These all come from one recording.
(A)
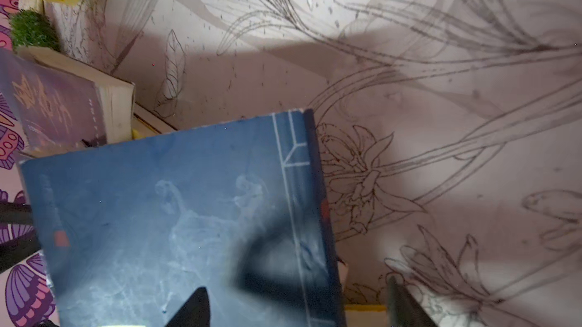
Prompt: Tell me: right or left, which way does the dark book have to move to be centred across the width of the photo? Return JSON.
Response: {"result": "right"}

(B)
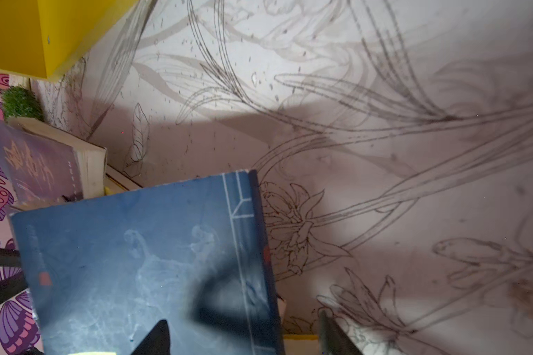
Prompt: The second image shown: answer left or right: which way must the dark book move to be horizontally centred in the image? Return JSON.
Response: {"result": "right"}

